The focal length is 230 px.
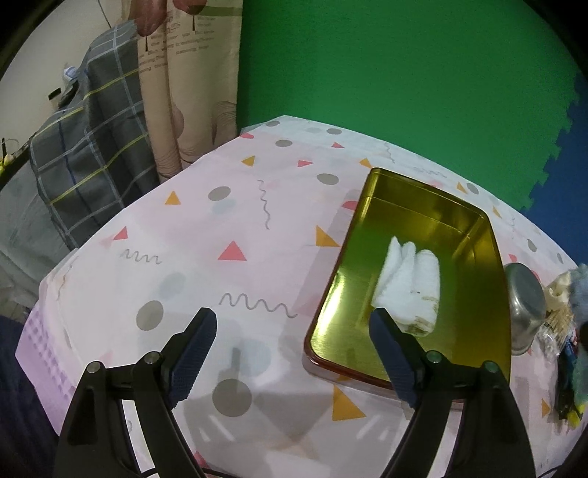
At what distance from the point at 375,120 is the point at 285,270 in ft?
1.274

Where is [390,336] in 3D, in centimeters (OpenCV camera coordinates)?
(4.2, 3.7, 8.6)

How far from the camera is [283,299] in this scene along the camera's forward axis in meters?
0.195

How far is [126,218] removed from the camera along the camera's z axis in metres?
0.256

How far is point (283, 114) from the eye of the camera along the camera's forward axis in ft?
1.650

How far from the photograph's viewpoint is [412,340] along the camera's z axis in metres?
0.081

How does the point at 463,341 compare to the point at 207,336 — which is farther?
the point at 463,341

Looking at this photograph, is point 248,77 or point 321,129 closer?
point 321,129

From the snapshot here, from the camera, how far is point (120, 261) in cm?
21.2

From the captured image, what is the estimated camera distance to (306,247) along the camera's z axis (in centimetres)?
23.2

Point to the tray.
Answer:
(495, 258)

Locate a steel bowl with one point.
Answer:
[526,305]

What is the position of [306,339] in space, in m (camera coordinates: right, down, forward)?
(0.008, 0.054, 0.130)

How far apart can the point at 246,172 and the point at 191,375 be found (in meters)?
0.294

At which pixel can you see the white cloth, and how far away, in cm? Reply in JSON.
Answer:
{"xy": [409, 285], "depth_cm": 16.8}

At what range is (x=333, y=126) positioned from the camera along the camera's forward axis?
445 millimetres

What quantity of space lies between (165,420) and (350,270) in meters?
0.196

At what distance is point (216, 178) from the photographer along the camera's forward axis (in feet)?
1.020

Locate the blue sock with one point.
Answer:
(580,290)

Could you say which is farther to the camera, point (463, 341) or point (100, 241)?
point (100, 241)

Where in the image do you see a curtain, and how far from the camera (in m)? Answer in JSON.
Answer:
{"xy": [187, 92], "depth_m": 0.307}

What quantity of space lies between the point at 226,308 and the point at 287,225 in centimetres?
11.3
